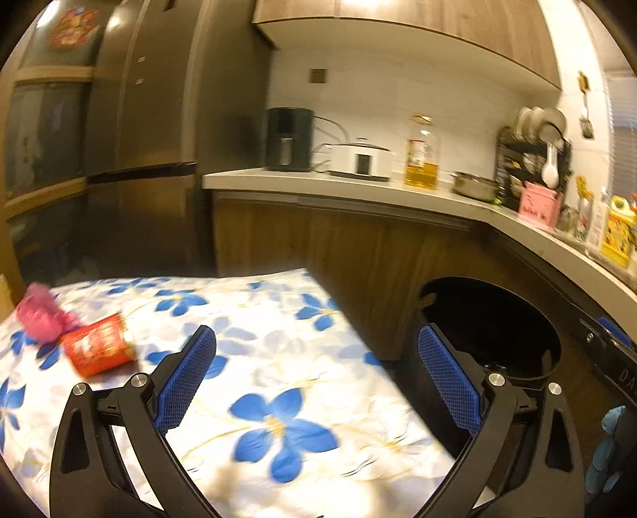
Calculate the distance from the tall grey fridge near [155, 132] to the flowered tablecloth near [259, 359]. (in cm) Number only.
79.1
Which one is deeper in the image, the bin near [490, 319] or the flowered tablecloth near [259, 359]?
bin
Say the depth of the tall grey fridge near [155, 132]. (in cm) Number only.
60.3
